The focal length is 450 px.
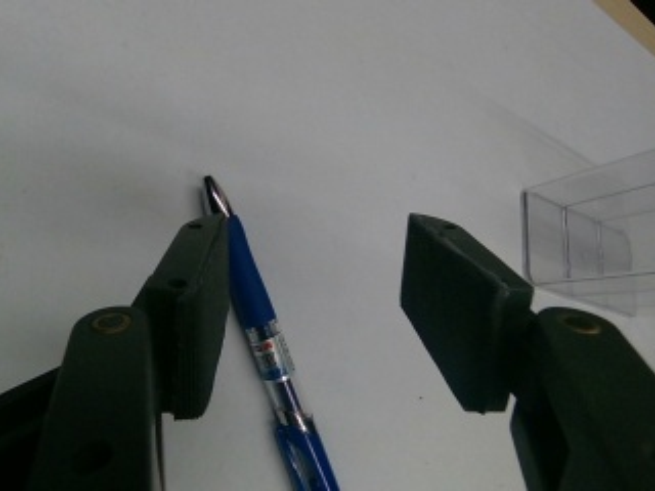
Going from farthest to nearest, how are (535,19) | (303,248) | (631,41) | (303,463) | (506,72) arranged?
(631,41) > (535,19) > (506,72) > (303,248) > (303,463)

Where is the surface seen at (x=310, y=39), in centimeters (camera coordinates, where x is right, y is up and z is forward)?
(-0.8, 9.5, 20.5)

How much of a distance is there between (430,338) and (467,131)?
0.621ft

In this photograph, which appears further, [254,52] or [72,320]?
[254,52]

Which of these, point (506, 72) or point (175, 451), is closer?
point (175, 451)

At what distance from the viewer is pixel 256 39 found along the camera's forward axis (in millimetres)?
188

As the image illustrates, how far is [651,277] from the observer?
0.799 feet

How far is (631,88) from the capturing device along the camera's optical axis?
403mm

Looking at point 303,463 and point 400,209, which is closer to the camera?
point 303,463

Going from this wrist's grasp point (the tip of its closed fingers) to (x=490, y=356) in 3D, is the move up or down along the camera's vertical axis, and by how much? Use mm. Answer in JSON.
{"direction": "down", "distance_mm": 18}

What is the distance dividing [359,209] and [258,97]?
0.216 ft

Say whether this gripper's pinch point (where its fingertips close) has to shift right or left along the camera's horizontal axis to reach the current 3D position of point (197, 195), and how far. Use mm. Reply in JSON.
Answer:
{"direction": "left", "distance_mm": 47}

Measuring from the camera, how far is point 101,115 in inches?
5.70

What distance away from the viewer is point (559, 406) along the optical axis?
65 mm

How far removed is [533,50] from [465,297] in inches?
11.74

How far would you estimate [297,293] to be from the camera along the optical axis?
0.581 feet

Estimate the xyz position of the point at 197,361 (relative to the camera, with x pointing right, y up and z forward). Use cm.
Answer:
(-2.3, -2.0, 7.7)

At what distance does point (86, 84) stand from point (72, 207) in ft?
0.14

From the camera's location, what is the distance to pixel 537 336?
75mm

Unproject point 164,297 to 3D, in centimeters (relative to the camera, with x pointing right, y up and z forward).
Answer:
(-2.7, -0.9, 7.3)

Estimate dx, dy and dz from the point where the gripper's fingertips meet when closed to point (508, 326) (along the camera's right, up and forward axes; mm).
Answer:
(32, -12, -32)

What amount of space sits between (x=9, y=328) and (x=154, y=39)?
4.44 inches

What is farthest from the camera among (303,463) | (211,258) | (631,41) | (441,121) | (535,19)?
(631,41)

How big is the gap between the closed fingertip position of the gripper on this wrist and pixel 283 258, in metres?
0.07

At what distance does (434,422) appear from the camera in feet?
0.68

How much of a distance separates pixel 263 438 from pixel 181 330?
10.1 cm

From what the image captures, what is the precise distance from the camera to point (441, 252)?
0.315 feet
